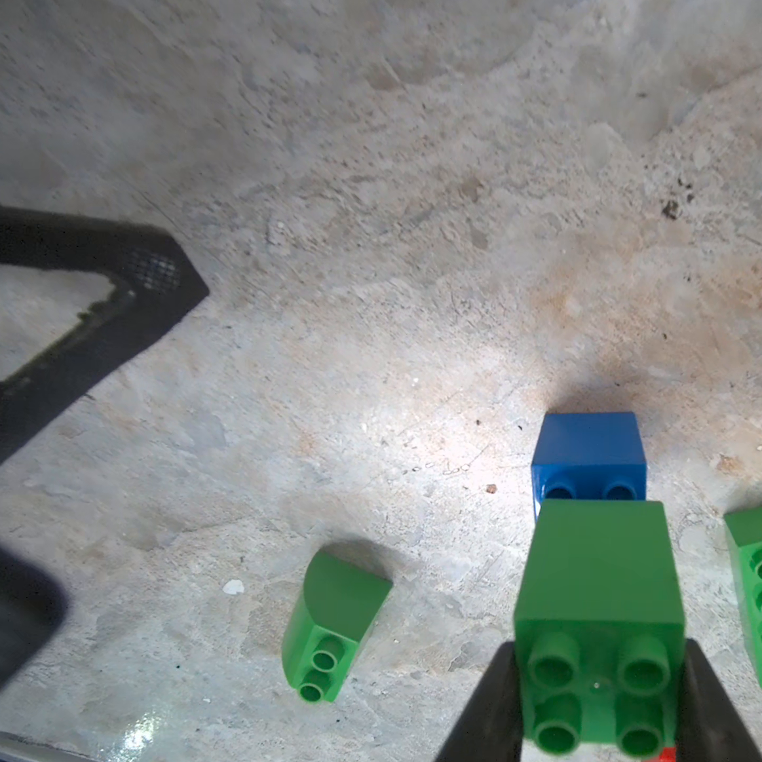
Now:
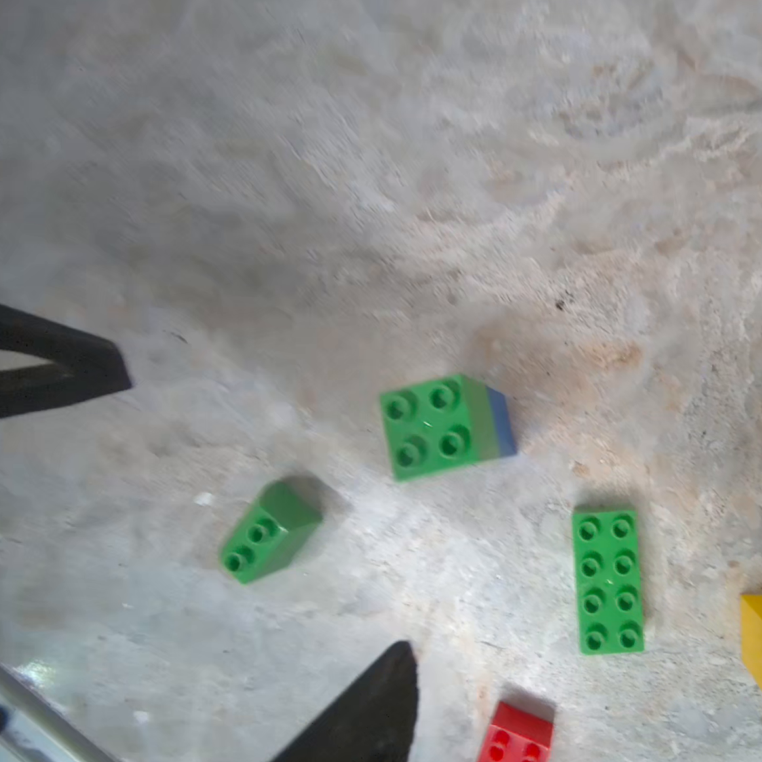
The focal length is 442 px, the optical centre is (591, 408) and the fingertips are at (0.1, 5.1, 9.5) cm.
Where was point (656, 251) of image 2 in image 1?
out of view
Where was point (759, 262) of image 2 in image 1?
out of view
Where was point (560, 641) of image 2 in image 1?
[720, 654]
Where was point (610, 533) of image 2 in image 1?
out of view
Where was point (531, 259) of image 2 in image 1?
[604, 126]
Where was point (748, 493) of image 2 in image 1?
out of view
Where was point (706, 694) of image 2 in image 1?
out of view
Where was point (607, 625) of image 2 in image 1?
out of view
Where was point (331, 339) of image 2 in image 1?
[305, 350]
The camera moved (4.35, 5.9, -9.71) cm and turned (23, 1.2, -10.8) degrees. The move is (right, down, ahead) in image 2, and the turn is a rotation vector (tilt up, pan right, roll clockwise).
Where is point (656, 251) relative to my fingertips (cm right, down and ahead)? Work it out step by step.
In image 1: out of view, so can't triangulate
Depth by eye ≈ 24.5 cm
Right of the camera ≈ 3.6 cm
Down from the camera ≈ -8.2 cm
Offset = (right, down, depth) - fingertips = (3.6, -8.2, 24.5) - (0.1, 5.1, 9.5) = (3.5, -13.3, 15.0) cm
Between the fingers? no
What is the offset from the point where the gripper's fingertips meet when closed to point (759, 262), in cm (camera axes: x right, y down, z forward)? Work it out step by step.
In image 1: out of view, so can't triangulate
Depth by eye ≈ 24.4 cm
Right of the camera ≈ 9.3 cm
Down from the camera ≈ -7.6 cm
Offset = (right, down, depth) - fingertips = (9.3, -7.6, 24.4) - (0.1, 5.1, 9.5) = (9.2, -12.7, 14.9) cm
Between the fingers? no
